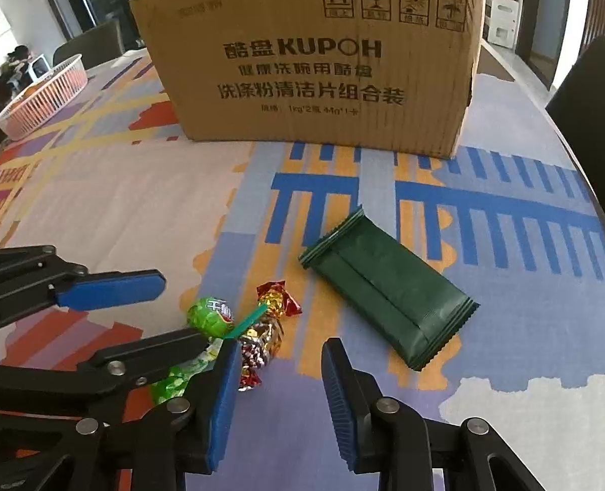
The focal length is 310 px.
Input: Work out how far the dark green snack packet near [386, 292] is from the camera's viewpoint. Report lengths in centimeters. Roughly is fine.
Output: 15 cm.
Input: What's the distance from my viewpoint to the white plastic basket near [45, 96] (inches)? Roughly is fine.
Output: 16 in.
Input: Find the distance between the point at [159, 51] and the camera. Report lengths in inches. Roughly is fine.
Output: 7 in.
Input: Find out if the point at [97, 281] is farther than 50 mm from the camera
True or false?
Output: True.
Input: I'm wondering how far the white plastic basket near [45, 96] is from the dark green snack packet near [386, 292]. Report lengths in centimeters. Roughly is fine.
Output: 68 cm.
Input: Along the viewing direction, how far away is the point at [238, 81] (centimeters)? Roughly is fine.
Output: 20 cm.
